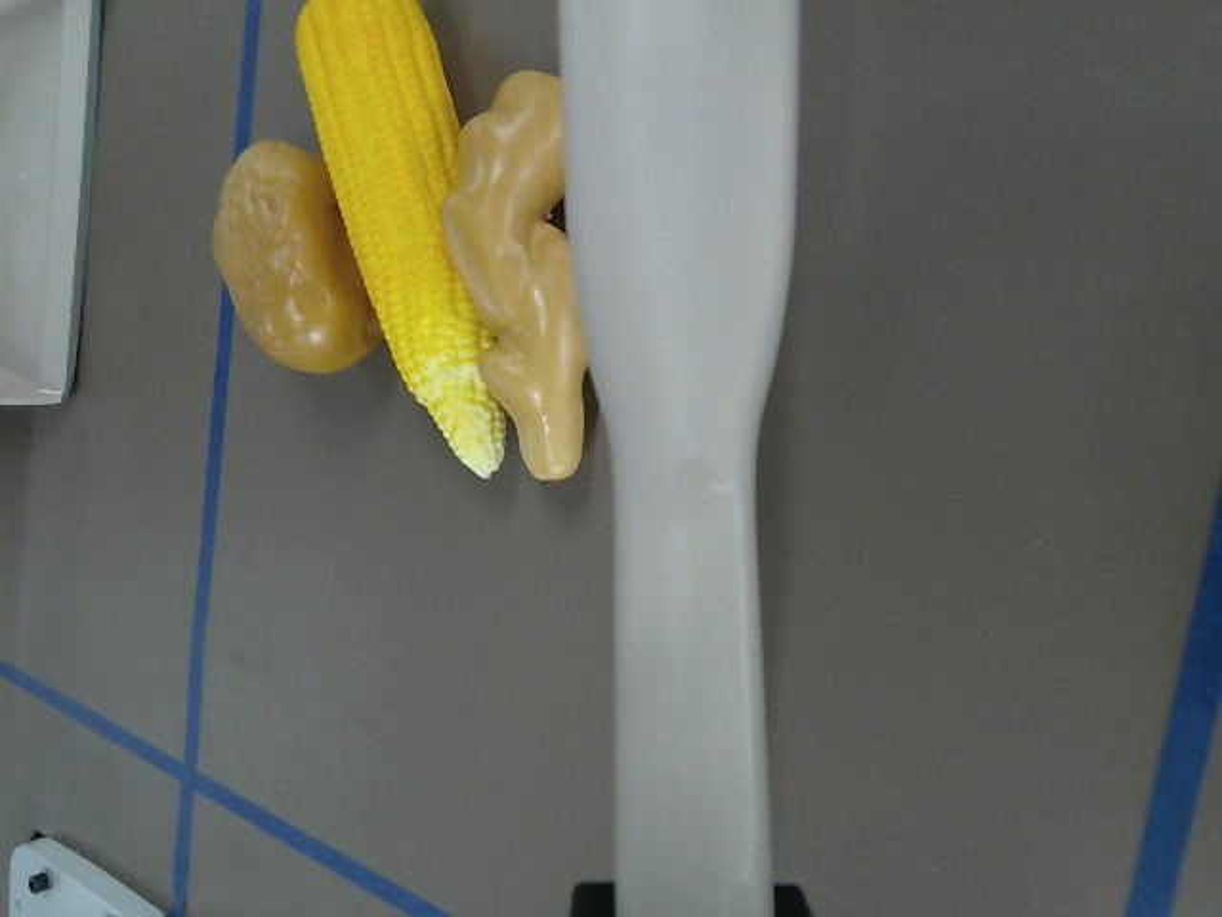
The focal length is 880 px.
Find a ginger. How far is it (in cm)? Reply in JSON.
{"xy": [510, 256], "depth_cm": 27.8}
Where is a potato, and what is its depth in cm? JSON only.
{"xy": [281, 249], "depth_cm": 31.4}
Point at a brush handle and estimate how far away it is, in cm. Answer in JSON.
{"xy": [680, 86], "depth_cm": 13.6}
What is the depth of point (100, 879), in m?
0.48
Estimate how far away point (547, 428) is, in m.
0.28
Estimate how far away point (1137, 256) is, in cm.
22.6
